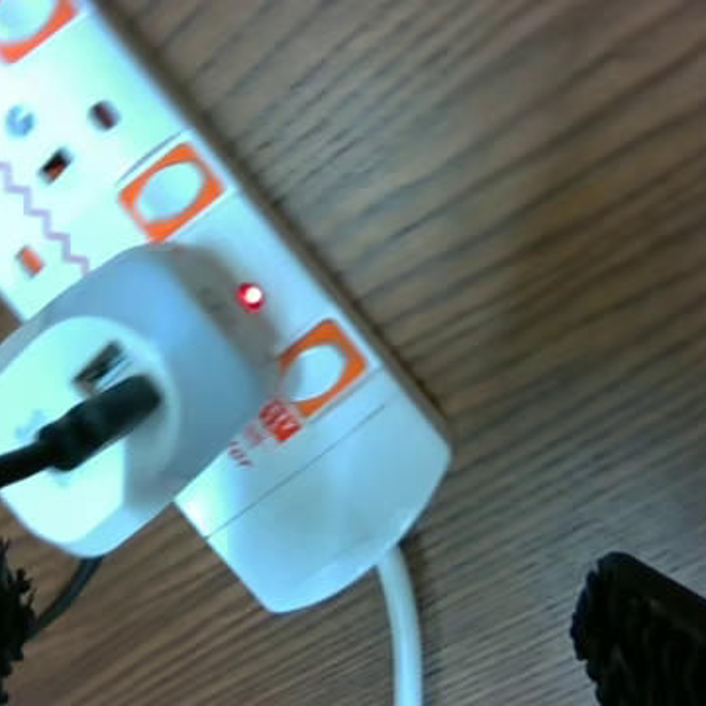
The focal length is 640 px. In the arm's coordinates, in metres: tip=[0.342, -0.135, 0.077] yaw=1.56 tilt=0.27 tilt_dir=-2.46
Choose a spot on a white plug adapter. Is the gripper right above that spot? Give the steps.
White plug adapter: pixel (150, 322)
Going straight down, the gripper lands at: (360, 440)
Gap right in the picture ≈ -0.036 m
Gap up in the picture ≈ 0.033 m
Picture right, in the arm's axes = (cos(yaw), sin(yaw)) = (cos(1.56), sin(1.56)) = (0.011, 1.000)
Picture up, in the arm's axes = (-sin(yaw), cos(yaw)) = (-1.000, 0.011)
Move = gap right × picture right + gap up × picture up = -0.036 × (0.011, 1.000) + 0.033 × (-1.000, 0.011) = (-0.033, -0.036) m
Goal = tip + move = (0.342, -0.135) + (-0.033, -0.036) = (0.309, -0.171) m
Length of the move = √((-0.033)² + (-0.036)²) = 0.049 m
Lined up (within 0.02 m)? 0.049 ≥ 0.02, so no
